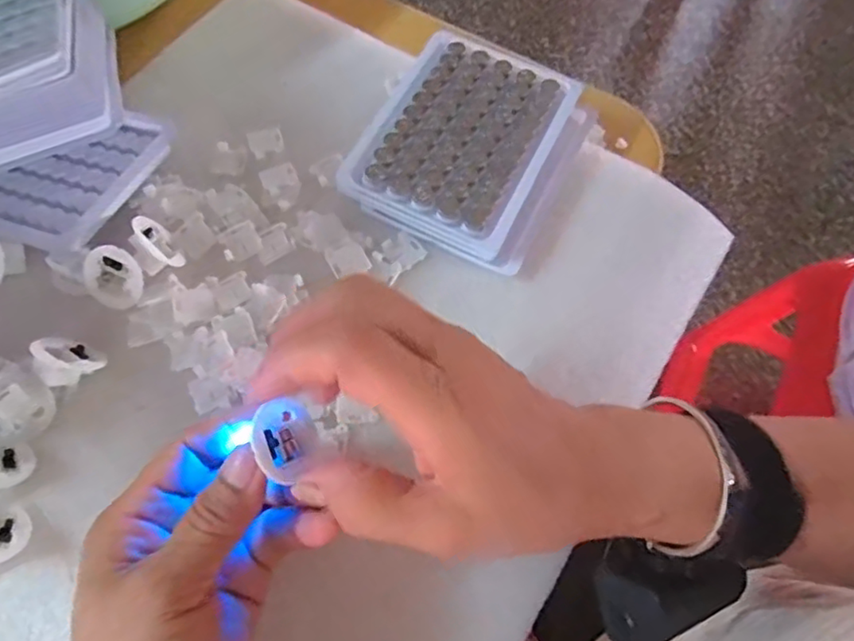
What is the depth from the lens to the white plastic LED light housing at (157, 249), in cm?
32.6
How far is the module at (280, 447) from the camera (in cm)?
23.7
